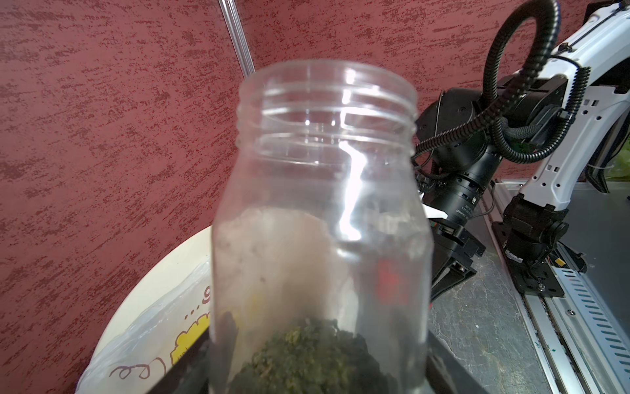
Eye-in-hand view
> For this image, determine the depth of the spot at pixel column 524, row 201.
17.1 inches
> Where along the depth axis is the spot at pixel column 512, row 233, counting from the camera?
19.1 inches
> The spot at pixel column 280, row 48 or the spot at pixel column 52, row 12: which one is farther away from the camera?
The spot at pixel column 280, row 48
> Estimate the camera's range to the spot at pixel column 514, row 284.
18.5 inches
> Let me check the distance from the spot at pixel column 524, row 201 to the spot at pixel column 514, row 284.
6.7 inches
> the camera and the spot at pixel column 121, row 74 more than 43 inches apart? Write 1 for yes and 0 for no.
0
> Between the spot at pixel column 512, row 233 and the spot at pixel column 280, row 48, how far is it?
31.6 inches
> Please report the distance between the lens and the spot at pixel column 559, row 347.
14.8 inches
